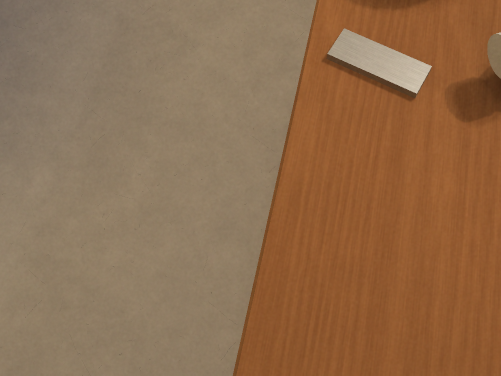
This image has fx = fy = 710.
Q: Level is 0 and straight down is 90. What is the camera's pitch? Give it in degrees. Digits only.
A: 63
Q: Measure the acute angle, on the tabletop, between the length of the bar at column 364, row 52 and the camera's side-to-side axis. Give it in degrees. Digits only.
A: 30
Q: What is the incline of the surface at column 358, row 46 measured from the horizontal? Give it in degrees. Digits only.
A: 0
